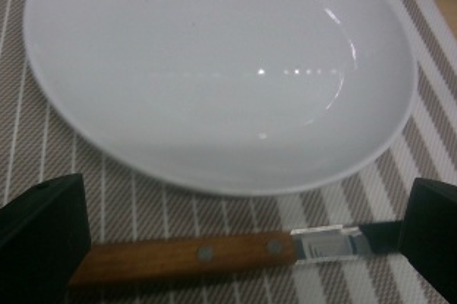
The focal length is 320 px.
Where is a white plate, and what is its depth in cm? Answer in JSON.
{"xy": [243, 96], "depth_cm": 16.4}
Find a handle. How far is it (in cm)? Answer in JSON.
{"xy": [146, 260], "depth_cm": 11.5}
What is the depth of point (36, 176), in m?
0.13
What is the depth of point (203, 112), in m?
0.16
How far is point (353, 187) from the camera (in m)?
0.15
